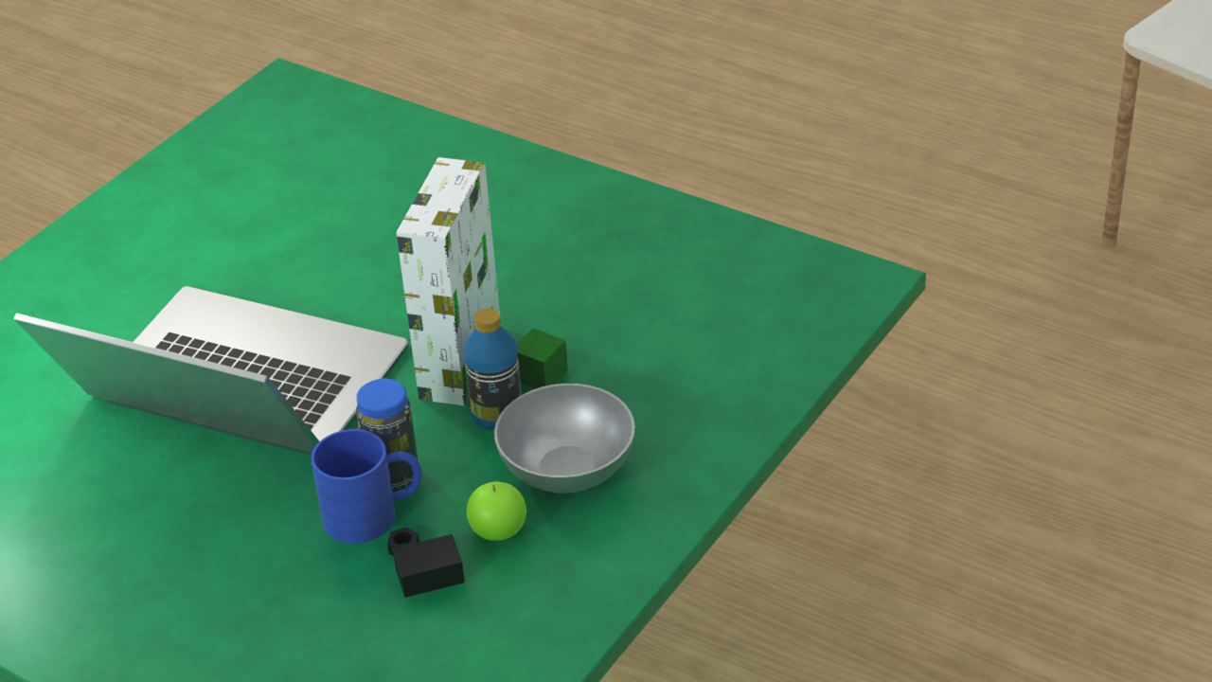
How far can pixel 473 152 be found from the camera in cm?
298.8

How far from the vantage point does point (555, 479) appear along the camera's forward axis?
2.38m

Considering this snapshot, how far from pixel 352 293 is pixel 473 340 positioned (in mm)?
339

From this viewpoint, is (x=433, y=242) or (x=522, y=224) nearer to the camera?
(x=433, y=242)

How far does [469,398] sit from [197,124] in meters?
0.77

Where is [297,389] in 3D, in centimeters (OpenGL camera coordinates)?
(-37.8, -6.0, -258.4)

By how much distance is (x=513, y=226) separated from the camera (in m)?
2.85

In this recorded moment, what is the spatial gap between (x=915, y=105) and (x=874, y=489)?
118.7 cm

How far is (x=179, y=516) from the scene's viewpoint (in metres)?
2.44

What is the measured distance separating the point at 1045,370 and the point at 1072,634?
63.7cm

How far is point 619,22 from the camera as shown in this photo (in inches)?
188.32

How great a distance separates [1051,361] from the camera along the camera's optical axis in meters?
3.80

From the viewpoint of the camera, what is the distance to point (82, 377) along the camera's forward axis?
254.5 cm

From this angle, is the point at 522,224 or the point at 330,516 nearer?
the point at 330,516

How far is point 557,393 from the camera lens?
2502 mm

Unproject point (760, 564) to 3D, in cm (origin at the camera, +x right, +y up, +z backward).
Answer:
(25.3, -36.5, -344.4)

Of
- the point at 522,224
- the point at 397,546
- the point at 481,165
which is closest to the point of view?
the point at 397,546
